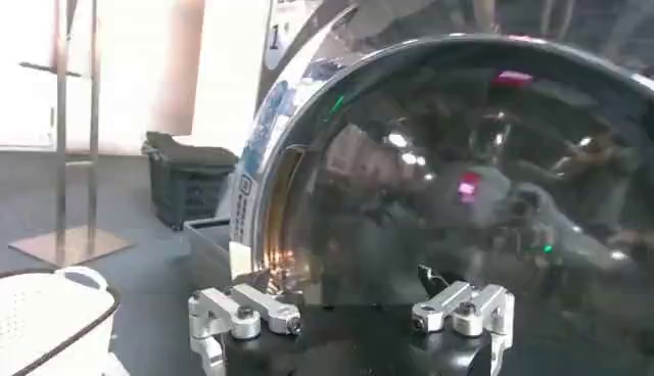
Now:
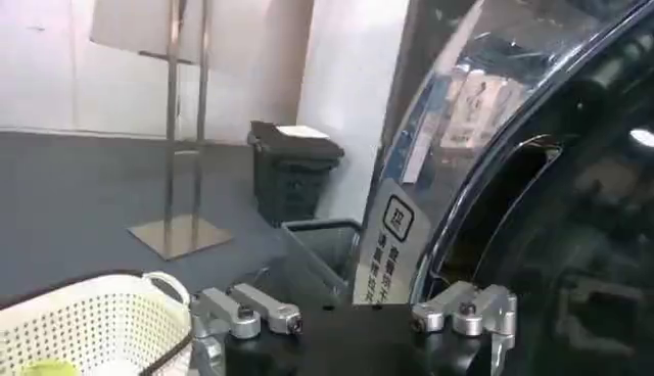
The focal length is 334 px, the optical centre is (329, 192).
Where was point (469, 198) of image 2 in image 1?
[268, 173]
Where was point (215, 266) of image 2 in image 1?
[117, 269]
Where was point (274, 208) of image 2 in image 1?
[174, 213]
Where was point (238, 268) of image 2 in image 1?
[140, 269]
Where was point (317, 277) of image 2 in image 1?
[218, 264]
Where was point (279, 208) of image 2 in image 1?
[179, 213]
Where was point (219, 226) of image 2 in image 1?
[117, 234]
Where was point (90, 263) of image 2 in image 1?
out of view
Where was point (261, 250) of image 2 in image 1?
[163, 253]
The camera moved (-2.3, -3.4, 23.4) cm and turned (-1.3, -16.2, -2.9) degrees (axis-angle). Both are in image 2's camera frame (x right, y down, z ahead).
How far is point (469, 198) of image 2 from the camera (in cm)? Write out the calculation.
Match in image 1: (268, 173)
Lens distortion: small
With the camera's turn undone = (268, 173) rotated by (1.3, 16.2, 2.9) degrees = (364, 165)
Parallax in x = 364 - 469 = -105 px
Pixels from centre = 364 - 329 = 35 px
Depth = (focal length · move right - pixels from centre · move ahead) / parallax = (334 · (-2.3) - 35 · 23.4) / (-105) = (-768.2 - 819) / (-105) = -1587.2 / (-105) = 15.1 cm
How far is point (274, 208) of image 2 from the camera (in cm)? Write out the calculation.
Match in image 1: (174, 213)
Lens distortion: small
With the camera's turn undone = (174, 213) rotated by (1.3, 16.2, 2.9) degrees = (277, 199)
Parallax in y = 199 - 208 = -9 px, too small to triangulate
Depth ≈ 159.1 cm
